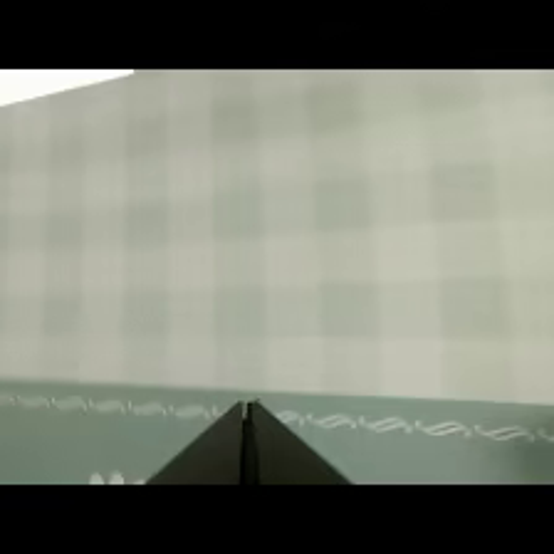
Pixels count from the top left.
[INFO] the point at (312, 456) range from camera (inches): 5.8
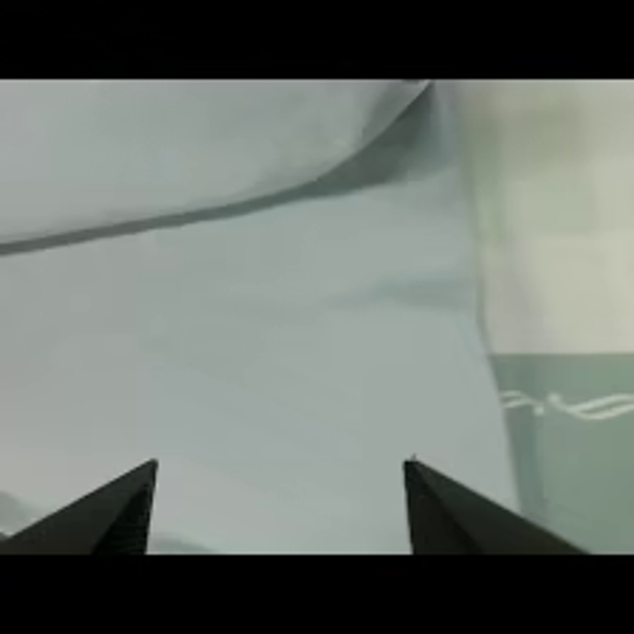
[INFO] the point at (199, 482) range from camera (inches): 14.4
